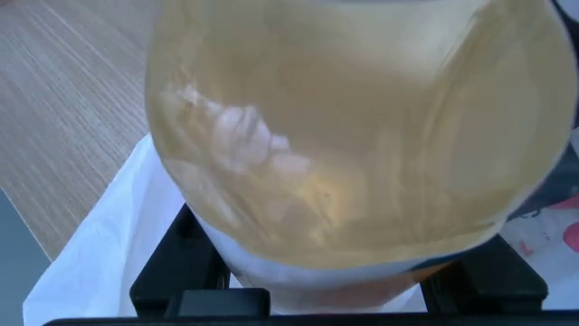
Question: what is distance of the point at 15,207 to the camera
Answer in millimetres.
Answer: approx. 226 mm

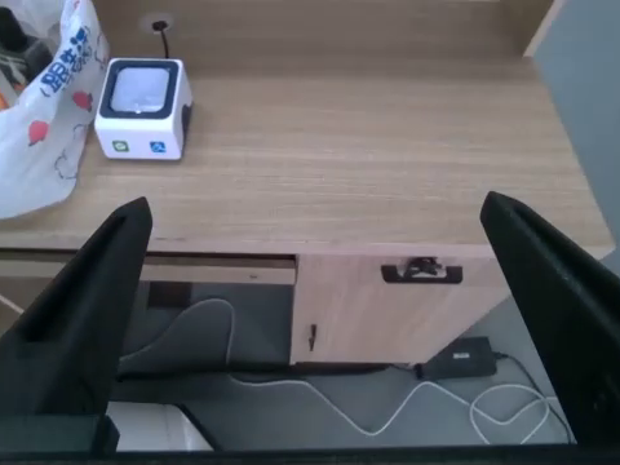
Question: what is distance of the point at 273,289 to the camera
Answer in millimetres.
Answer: approx. 1201 mm

